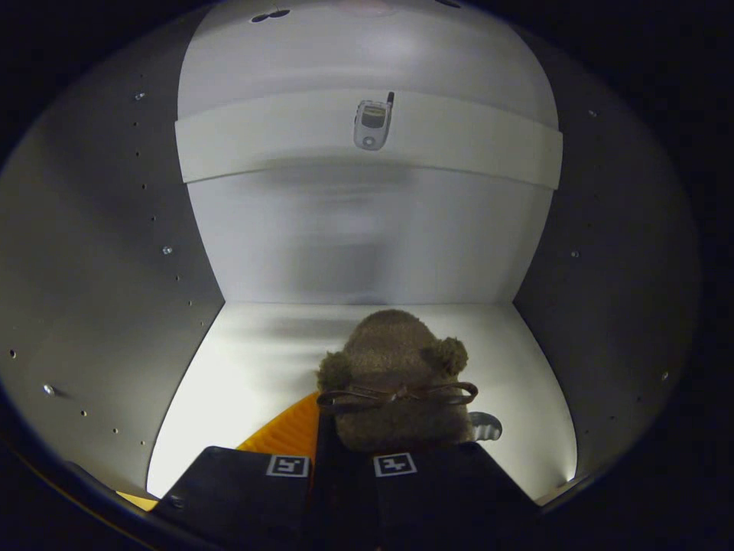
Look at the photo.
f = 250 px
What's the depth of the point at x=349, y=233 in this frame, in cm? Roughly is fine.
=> 22 cm
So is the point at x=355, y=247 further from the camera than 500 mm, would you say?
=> no
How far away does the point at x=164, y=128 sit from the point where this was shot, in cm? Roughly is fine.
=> 12 cm
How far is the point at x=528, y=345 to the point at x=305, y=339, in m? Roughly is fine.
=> 0.22 m
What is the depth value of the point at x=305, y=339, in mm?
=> 220 mm
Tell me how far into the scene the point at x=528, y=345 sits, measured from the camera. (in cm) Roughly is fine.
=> 21 cm
